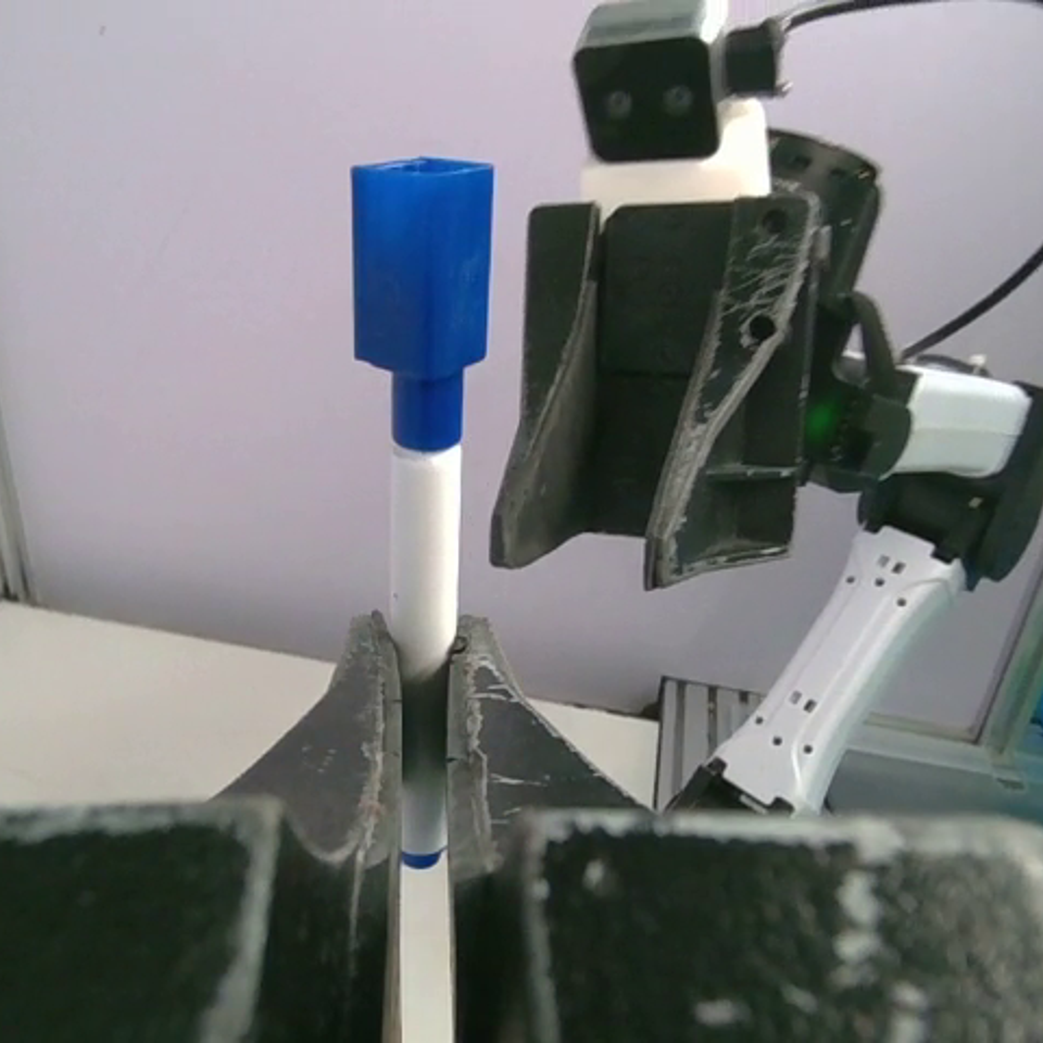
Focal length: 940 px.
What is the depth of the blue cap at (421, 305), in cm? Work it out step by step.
Real size ≈ 1.5 cm
Edge pixels: (355, 305), (485, 305)
Size in the image = 485 - 355 = 130 px
Depth = focal length × real size / size in the image = 940 × 1.5 / 130 = 10.8 cm
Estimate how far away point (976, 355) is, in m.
0.719
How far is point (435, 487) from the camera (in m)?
0.117
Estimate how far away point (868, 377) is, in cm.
39.0
